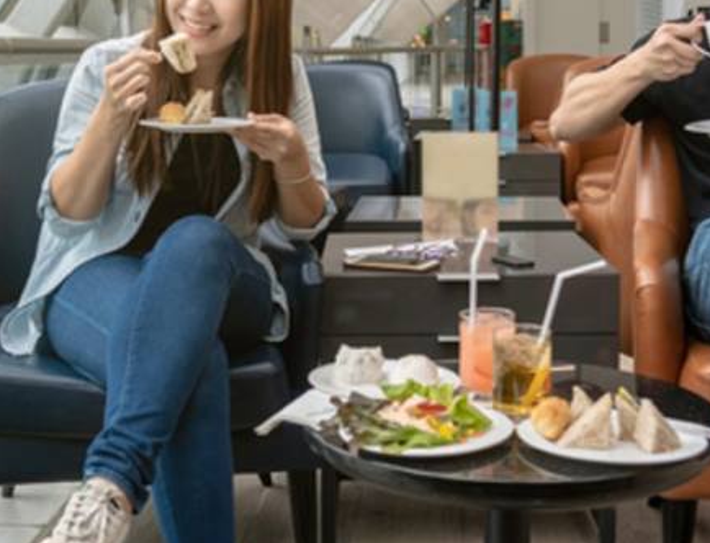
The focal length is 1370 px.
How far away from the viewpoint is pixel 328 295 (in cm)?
236

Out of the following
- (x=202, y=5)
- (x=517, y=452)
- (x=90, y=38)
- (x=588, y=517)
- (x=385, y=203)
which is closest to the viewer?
(x=517, y=452)

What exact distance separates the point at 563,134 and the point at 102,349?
101 cm

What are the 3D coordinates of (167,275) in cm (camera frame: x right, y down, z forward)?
(-29, 1, 211)

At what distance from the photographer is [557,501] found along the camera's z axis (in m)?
1.51

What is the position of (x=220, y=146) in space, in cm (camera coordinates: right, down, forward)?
(-25, -23, 250)

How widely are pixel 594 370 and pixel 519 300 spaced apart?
0.31 m

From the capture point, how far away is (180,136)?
2.47 meters

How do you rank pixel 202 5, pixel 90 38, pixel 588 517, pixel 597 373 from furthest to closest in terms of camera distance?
pixel 90 38 → pixel 588 517 → pixel 202 5 → pixel 597 373

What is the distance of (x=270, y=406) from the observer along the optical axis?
2.31m

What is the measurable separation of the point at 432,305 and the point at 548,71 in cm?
413

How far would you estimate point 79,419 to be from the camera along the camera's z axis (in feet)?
7.32

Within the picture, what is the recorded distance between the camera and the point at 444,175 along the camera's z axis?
2484 millimetres

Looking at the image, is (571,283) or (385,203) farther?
(385,203)

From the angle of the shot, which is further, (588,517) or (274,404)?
(588,517)

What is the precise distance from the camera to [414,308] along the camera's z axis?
2309 millimetres

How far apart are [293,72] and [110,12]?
12.5 feet

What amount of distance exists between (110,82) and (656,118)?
3.61ft

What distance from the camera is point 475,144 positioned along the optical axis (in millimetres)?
2456

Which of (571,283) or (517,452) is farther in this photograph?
(571,283)

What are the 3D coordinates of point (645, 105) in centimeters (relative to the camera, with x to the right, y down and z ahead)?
(55, -32, 265)

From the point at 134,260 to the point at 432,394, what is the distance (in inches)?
33.3

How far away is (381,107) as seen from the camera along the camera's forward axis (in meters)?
4.94
